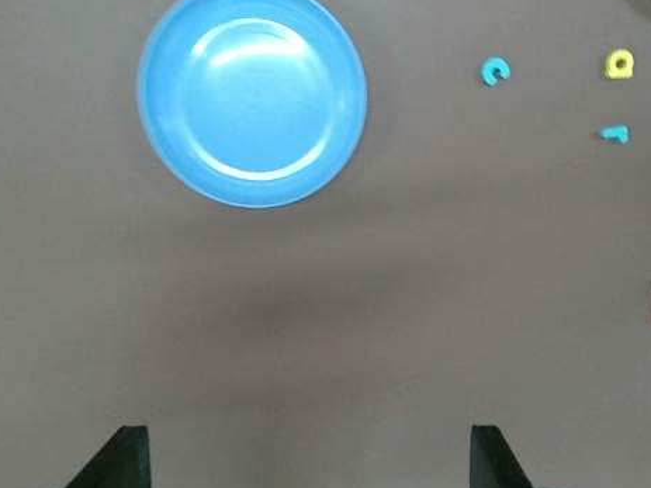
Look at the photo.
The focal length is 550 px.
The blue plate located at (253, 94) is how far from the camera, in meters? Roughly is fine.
0.50 m
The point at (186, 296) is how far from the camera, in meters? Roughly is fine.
0.55 m
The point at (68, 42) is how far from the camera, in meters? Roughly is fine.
0.48 m
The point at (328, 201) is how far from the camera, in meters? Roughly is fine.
0.53 m
